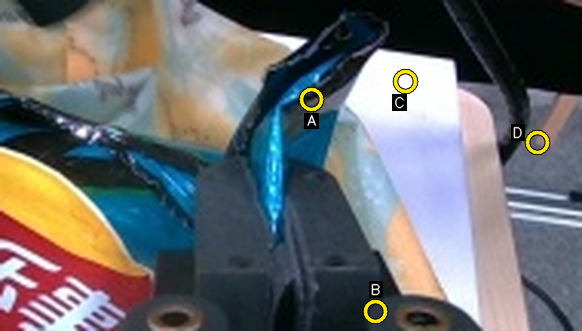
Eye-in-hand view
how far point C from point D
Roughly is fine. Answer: 1186 millimetres.
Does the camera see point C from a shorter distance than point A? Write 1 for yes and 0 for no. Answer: 0
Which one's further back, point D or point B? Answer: Point D.
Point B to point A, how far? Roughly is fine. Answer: 44 millimetres.
